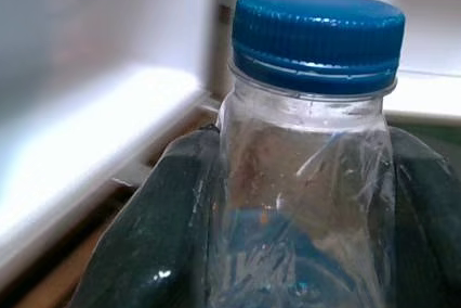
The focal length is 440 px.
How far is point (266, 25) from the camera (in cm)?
7.0
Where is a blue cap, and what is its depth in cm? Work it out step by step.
Pixel: (302, 40)
Edge pixels: (233, 31), (399, 52)
Apparent size = √((399 - 233)² + (52 - 31)²) = 167 px
Actual size ≈ 2.8 cm
Distance from the camera = focal length · actual size / apparent size = 440 · 2.8 / 167 = 7.4 cm
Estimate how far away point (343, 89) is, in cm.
7.1
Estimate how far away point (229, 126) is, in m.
0.08
